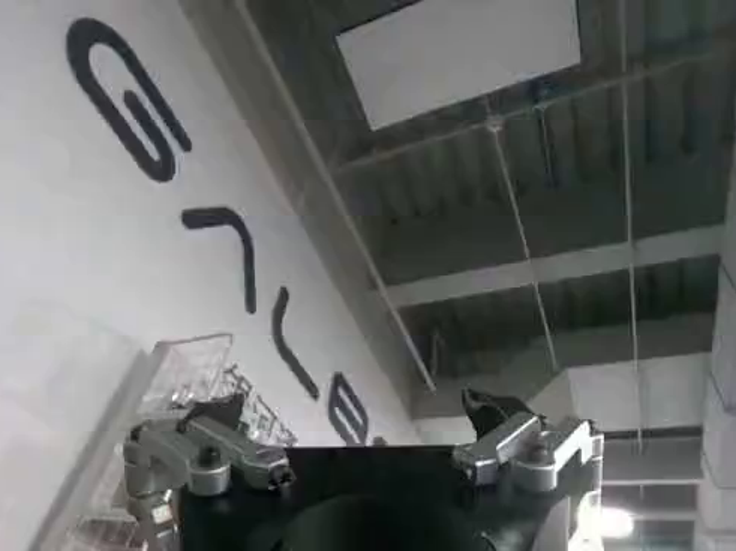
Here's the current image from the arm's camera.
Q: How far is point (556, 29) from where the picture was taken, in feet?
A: 4.8 feet
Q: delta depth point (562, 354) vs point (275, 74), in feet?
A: 2.7 feet
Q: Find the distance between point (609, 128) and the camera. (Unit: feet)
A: 6.6 feet
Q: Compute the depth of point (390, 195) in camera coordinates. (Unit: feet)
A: 7.7 feet
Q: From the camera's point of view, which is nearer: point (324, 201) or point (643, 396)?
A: Point (324, 201)
